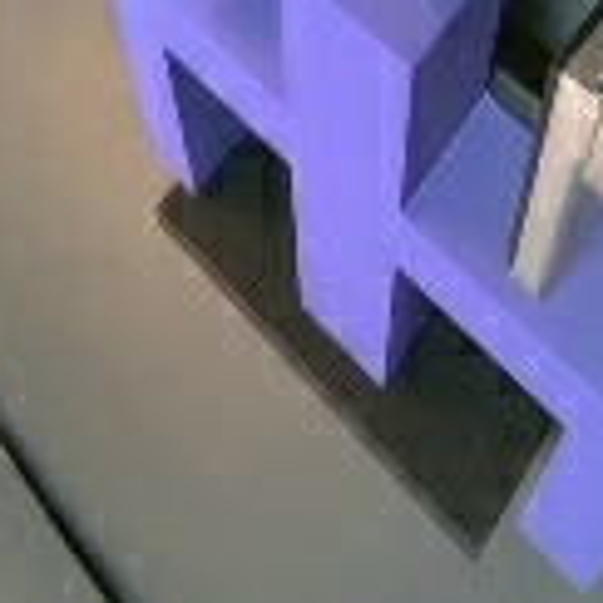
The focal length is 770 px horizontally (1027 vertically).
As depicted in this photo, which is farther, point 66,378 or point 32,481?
point 32,481

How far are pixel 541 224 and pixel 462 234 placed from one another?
0.022m

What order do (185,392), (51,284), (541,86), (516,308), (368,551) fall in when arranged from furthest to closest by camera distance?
1. (51,284)
2. (185,392)
3. (368,551)
4. (541,86)
5. (516,308)

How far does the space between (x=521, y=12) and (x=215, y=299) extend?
0.132 meters

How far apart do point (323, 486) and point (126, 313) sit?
3.80 inches

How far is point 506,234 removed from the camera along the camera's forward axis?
0.490 ft

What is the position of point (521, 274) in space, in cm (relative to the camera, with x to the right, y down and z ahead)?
(4.1, -0.4, 14.3)

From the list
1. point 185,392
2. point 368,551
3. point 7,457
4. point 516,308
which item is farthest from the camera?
point 7,457

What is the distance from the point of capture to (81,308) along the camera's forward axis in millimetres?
321

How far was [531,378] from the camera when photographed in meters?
0.150

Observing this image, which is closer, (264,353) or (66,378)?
(264,353)

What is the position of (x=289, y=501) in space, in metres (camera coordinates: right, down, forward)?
(-0.004, 0.053, 0.278)

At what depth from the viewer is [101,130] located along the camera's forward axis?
297 millimetres

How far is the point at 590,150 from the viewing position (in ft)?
0.369

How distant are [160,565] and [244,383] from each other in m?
0.081

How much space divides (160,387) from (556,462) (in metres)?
0.177

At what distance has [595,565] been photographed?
0.177 metres

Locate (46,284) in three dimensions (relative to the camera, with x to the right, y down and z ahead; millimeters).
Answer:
(-107, -6, 330)

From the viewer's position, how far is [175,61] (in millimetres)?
198

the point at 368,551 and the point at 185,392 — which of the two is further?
the point at 185,392

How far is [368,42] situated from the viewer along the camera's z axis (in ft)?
0.417

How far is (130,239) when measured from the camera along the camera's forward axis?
0.299 m
